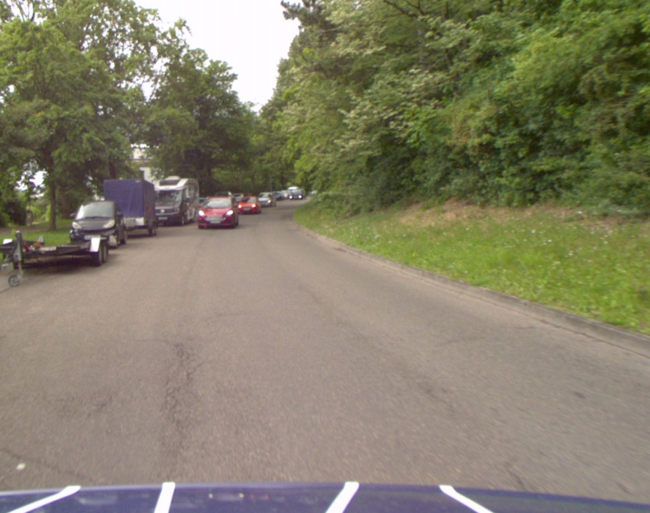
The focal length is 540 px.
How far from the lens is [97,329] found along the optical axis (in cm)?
659

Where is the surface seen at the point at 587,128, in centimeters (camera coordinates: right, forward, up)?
(417, 1078, 224)

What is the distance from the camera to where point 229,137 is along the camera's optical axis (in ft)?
159

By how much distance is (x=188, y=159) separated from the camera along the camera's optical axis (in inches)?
1811

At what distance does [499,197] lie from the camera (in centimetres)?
1466

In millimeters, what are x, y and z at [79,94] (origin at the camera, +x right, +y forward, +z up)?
(-10499, 20911, 6945)

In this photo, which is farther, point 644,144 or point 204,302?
point 644,144

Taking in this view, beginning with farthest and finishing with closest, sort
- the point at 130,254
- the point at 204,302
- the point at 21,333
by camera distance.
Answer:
the point at 130,254
the point at 204,302
the point at 21,333

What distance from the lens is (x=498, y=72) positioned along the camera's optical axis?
44.3 feet

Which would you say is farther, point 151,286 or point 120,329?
point 151,286

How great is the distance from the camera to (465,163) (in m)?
17.9

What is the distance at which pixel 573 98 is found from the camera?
1156 cm

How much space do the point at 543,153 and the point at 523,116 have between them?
90cm

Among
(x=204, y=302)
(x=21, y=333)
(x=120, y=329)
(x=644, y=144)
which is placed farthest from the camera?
(x=644, y=144)

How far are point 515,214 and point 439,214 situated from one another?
2.51 metres

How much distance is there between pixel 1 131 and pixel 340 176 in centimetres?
1601

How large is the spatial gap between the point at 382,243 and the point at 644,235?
213 inches

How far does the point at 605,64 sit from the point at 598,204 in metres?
2.47

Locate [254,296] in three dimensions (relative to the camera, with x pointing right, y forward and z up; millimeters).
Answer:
(-1134, 8058, -590)

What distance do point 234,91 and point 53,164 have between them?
1056 inches

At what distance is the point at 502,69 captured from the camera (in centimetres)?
1316

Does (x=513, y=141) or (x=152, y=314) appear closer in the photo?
(x=152, y=314)

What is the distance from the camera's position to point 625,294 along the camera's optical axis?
22.8ft
